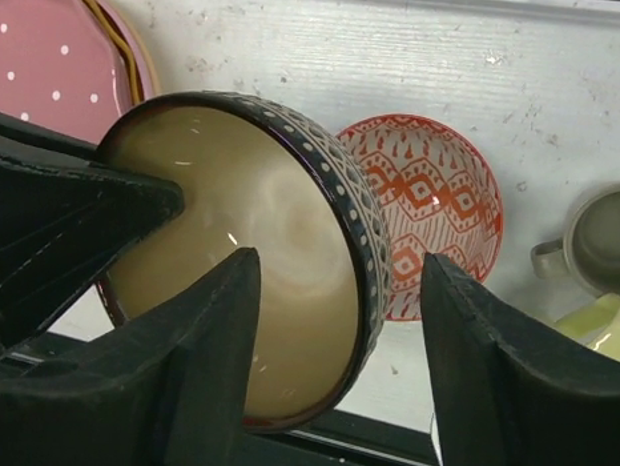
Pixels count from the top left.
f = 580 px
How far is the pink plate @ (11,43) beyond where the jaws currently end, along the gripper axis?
around 0.246m
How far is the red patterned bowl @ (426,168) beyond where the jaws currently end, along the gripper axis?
around 0.161m
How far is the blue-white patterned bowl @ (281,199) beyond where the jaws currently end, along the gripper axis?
around 0.056m
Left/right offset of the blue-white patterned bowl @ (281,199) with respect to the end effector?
left: 0.023m
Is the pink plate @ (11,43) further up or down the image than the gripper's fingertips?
up
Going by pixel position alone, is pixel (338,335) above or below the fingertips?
below
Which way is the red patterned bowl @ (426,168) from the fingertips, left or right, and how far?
right: 0.052m
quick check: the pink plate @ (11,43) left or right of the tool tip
left
